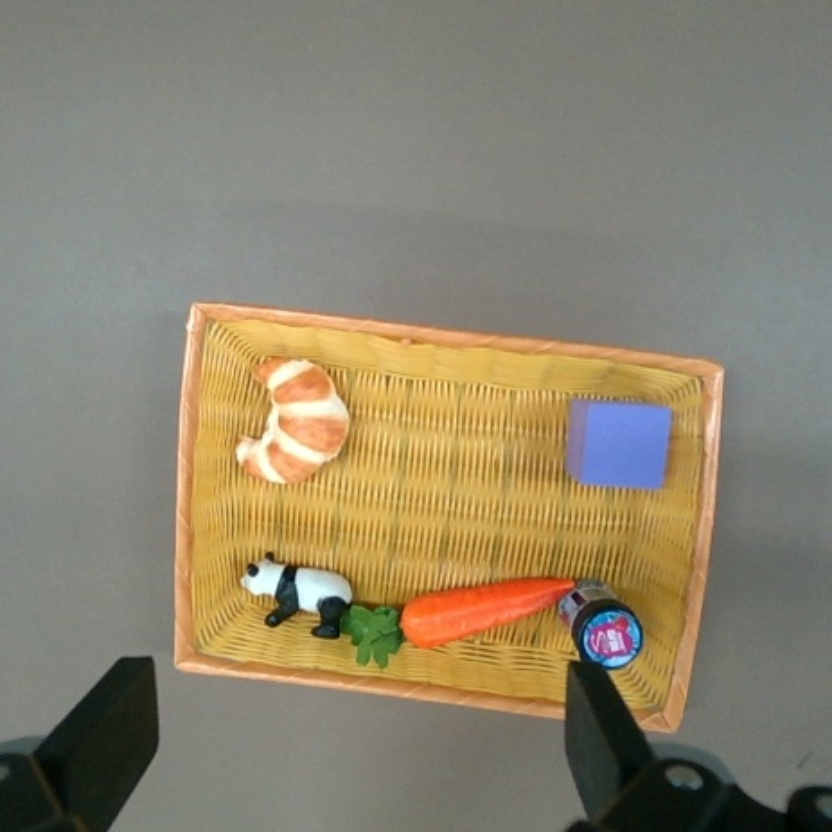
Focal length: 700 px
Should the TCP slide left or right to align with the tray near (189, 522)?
left

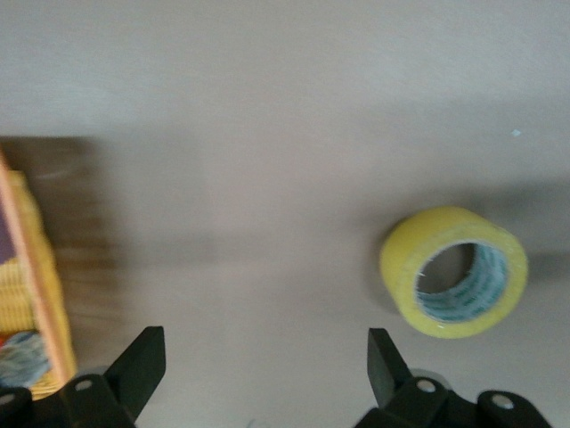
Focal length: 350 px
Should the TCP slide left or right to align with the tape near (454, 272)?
right

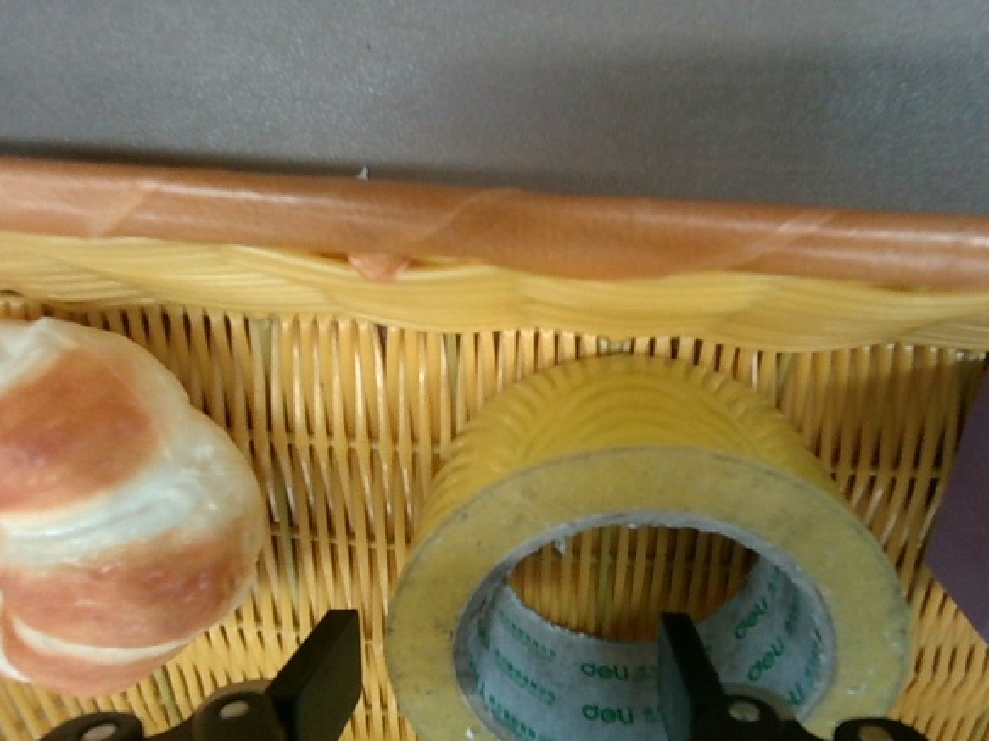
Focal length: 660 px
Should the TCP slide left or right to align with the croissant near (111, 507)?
left

